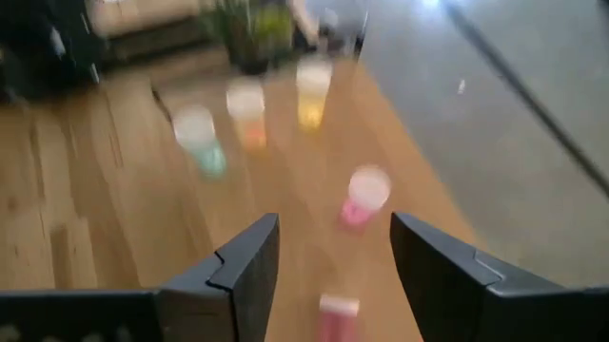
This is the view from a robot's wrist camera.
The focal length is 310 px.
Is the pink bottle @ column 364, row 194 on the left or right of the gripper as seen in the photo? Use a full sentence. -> To line up with the pink bottle @ column 364, row 194, the gripper must shift right.
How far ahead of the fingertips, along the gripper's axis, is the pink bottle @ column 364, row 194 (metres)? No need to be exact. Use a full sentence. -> The axial distance from the jaws to the pink bottle @ column 364, row 194 is 0.08 metres.
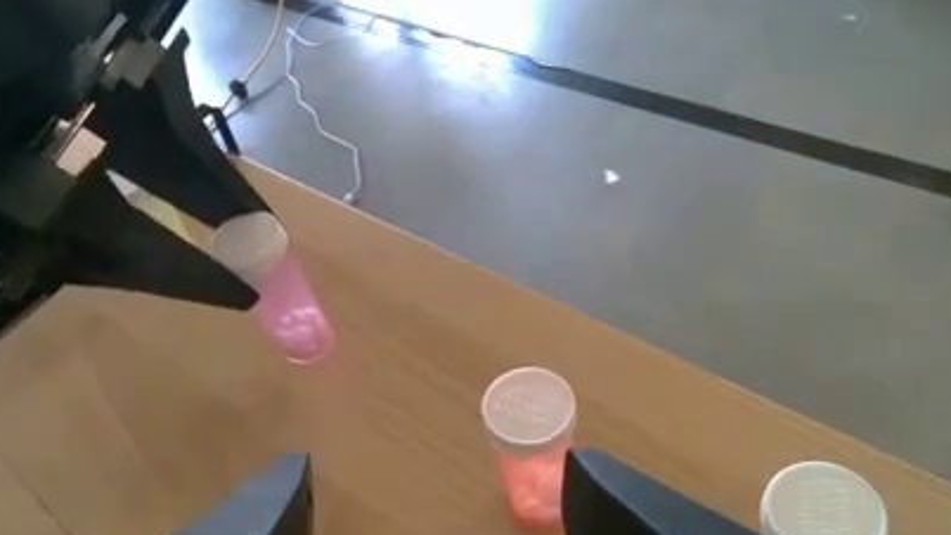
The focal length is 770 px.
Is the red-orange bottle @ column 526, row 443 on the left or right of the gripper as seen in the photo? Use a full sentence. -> To line up with the red-orange bottle @ column 526, row 443, the gripper must shift right.
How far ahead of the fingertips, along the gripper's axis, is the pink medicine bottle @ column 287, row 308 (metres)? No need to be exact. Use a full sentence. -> The axial distance from the jaws to the pink medicine bottle @ column 287, row 308 is 0.19 metres.
